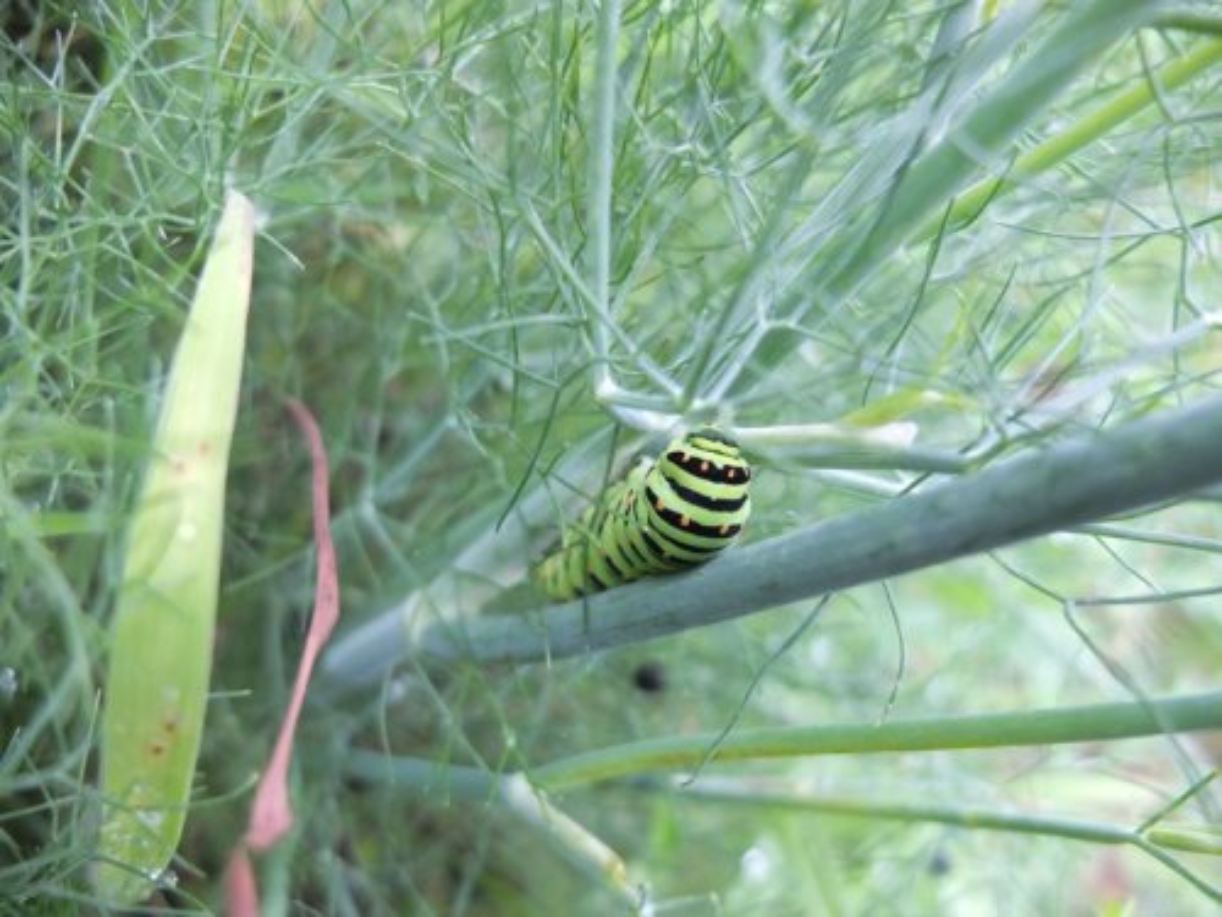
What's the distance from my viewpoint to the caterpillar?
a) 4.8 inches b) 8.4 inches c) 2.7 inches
b)
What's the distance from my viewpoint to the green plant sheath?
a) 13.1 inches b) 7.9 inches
b)
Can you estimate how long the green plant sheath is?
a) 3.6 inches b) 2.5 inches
b)
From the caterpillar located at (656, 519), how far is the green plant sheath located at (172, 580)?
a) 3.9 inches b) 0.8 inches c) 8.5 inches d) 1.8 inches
d)
